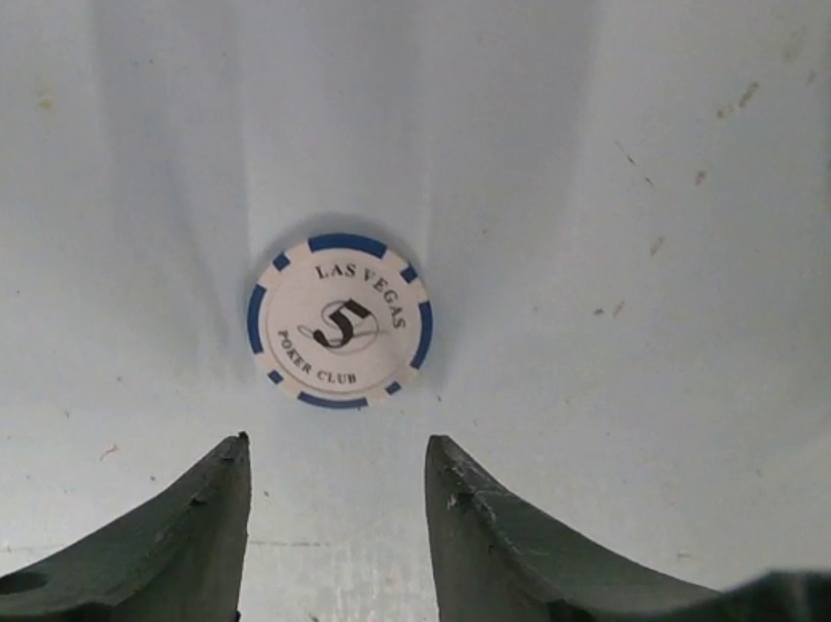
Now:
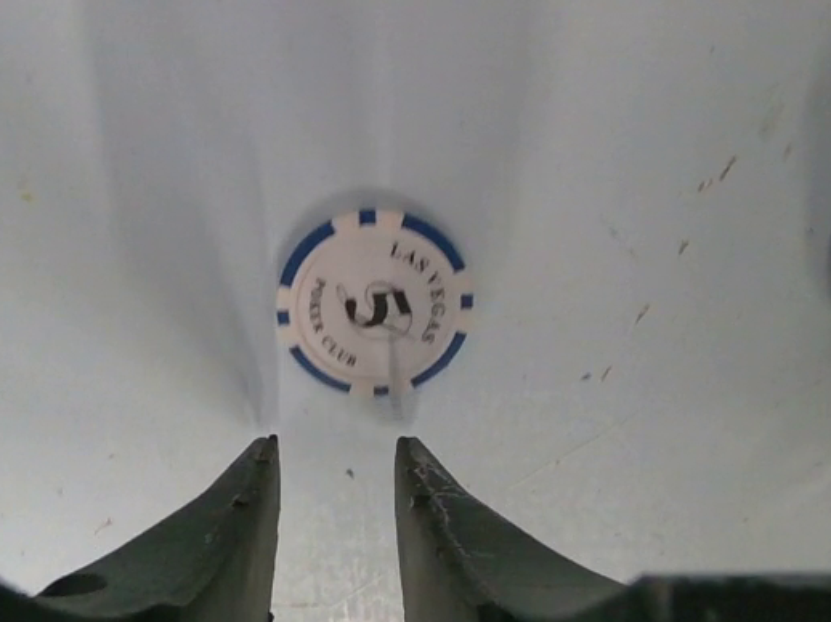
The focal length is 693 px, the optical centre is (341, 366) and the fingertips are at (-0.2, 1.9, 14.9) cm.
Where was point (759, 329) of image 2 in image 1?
[777, 267]
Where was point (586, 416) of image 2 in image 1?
[596, 354]
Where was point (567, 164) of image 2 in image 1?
[585, 86]
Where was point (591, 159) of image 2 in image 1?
[609, 82]
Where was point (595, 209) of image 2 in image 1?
[612, 134]
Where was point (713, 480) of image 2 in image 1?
[725, 427]
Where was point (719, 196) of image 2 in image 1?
[738, 125]
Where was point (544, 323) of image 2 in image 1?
[557, 253]
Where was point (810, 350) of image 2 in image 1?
[829, 291]
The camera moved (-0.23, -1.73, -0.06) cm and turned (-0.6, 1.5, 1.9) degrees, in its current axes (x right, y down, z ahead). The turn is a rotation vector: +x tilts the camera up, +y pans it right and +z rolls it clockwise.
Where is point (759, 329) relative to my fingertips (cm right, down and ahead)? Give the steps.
Match in image 1: (777, 267)
Lens distortion: small
Corrected for the turn = (777, 267) rotated by (0.6, -1.5, -1.9) degrees = (749, 247)
Parallax in y = 247 − 329 = -82 px
Pixels from centre = 247 − 366 = -119 px
Depth = (focal length × move down − pixels from centre × move ahead) / parallax = (693 × (-1.73) − (-119) × (-0.06)) / (-82) = (-1198.89 − 7.14) / (-82) = -1206.03 / (-82) = 14.7 cm
Right of the camera = (x − centre x) × depth / focal length = (759 − 341) × 14.7 / 693 = 8.9 cm
Down from the camera = (y − centre y) × depth / focal length = (329 − 366) × 14.7 / 693 = -0.8 cm
Offset = (right, down, depth) − fingertips = (8.9, -0.8, 14.7) − (-0.2, 1.9, 14.9) = (9.1, -2.7, -0.2) cm
Between the fingers? no
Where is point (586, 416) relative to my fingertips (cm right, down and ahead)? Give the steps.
Match in image 1: (596, 354)
Lens distortion: small
Corrected for the turn = (596, 354) rotated by (0.6, -1.5, -1.9) degrees = (575, 339)
Parallax in y = 339 − 416 = -77 px
Pixels from centre = 339 − 366 = -27 px
Depth = (focal length × move down − pixels from centre × move ahead) / parallax = (693 × (-1.73) − (-27) × (-0.06)) / (-77) = (-1198.89 − 1.62) / (-77) = -1200.51 / (-77) = 15.6 cm
Right of the camera = (x − centre x) × depth / focal length = (586 − 341) × 15.6 / 693 = 5.5 cm
Down from the camera = (y − centre y) × depth / focal length = (416 − 366) × 15.6 / 693 = 1.1 cm
Offset = (right, down, depth) − fingertips = (5.5, 1.1, 15.6) − (-0.2, 1.9, 14.9) = (5.7, -0.8, 0.7) cm
Between the fingers? no
